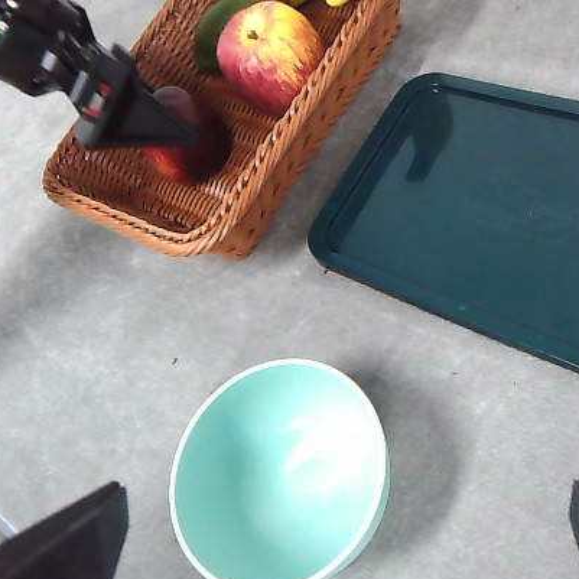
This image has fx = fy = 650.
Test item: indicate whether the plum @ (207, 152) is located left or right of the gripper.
left
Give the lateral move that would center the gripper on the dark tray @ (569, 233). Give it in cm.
12.7 right
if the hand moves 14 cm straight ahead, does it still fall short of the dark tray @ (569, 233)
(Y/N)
Y
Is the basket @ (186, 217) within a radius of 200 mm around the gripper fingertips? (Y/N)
N
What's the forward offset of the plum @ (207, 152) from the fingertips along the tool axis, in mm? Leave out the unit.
396
